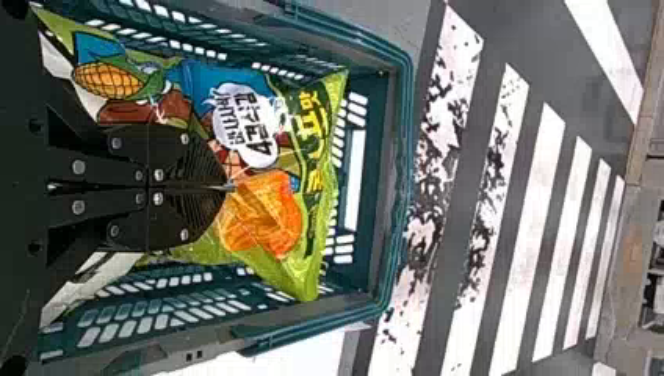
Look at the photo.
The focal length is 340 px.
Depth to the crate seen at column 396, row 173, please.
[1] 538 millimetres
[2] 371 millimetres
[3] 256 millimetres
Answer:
3
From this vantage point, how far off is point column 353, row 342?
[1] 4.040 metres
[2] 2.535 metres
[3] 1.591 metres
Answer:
3
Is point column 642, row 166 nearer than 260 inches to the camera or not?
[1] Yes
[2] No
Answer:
1
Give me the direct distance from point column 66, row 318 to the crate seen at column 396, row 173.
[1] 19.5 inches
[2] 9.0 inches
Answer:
2
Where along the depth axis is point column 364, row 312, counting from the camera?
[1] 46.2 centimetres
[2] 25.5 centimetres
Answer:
2
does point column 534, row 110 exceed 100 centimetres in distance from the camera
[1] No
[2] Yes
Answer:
2
